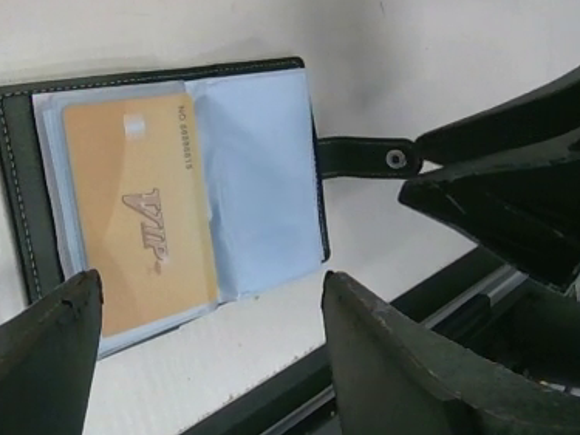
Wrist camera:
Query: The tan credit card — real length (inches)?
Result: 3.3
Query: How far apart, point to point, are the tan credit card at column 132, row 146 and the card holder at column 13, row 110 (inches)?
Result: 1.8
